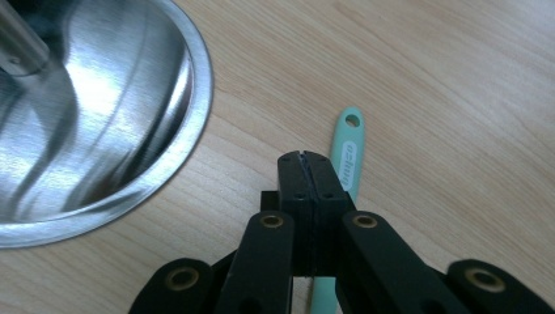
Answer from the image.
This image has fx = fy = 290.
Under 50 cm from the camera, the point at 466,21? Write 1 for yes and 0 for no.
1
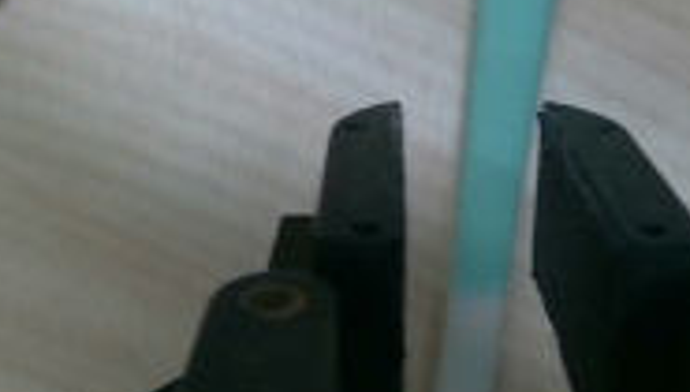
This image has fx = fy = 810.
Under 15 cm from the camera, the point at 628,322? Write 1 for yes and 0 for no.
1
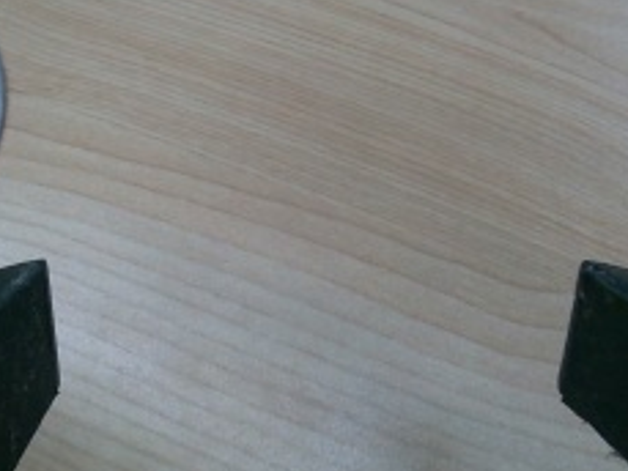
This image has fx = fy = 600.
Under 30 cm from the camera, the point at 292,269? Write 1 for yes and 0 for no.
1
